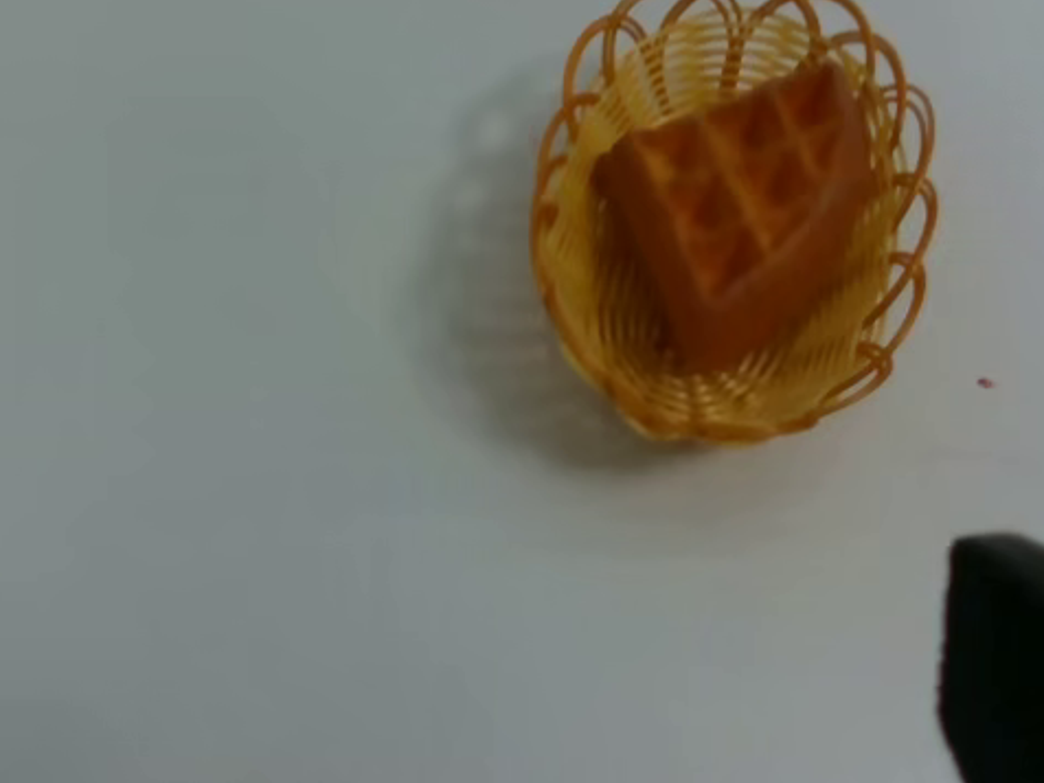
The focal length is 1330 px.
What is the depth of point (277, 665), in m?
0.354
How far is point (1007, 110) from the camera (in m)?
0.485
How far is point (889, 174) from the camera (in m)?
0.409
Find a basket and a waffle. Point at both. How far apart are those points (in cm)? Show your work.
Basket: at (586, 290), depth ≈ 40.4 cm
Waffle: at (744, 205), depth ≈ 39.2 cm
Difference across the image ≈ 5.1 cm
Depth difference = 40.4 − 39.2 = 1.2 cm
Total distance = √(difference across the image² + depth difference²) = √(5.1² + 1.2²) = 5.2 cm
